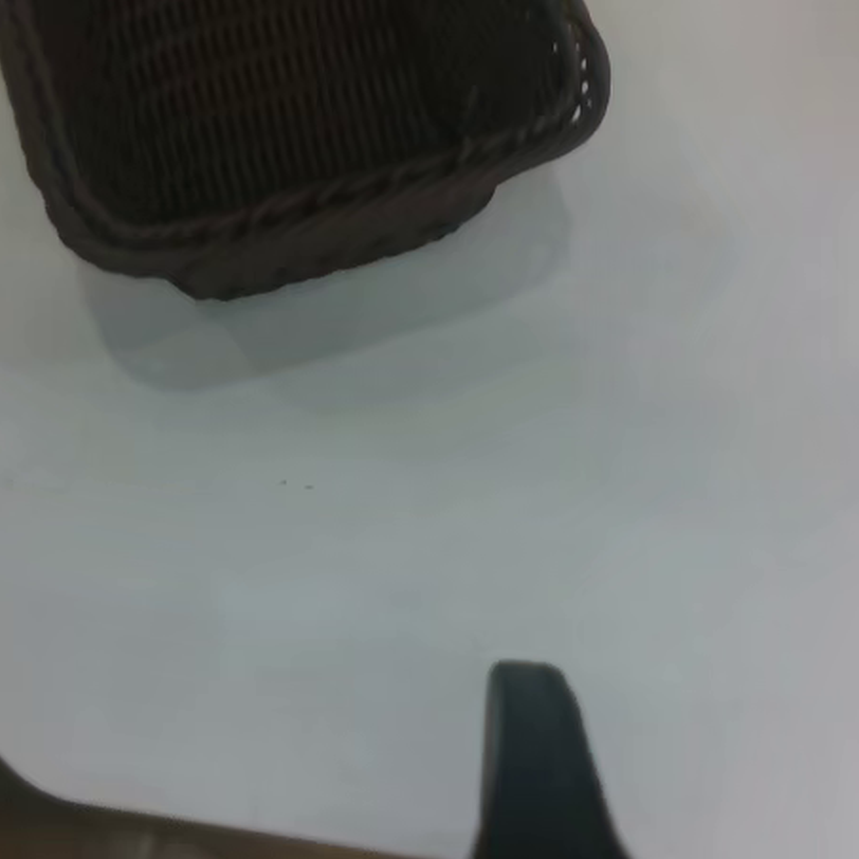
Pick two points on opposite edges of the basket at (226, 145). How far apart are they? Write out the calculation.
Actual size ≈ 18.4 cm
Edge pixels: (23, 146), (575, 146)
Size in pixels = 575 - 23 = 552 px
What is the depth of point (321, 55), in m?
0.520
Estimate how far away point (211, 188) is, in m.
0.494
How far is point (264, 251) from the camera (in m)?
0.375
